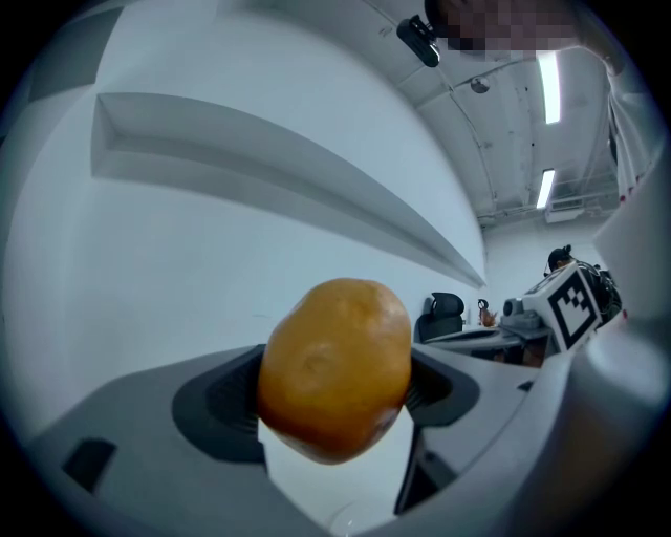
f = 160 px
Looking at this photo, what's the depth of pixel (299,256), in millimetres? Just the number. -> 458
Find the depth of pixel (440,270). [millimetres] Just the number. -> 1166
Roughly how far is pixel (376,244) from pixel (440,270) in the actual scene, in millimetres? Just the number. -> 854
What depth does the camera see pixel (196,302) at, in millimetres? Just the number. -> 291
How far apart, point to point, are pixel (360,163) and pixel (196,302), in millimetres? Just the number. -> 572
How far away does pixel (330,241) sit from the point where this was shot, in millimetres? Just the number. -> 530
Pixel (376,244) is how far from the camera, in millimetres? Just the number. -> 676
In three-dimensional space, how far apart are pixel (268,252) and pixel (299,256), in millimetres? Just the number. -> 90
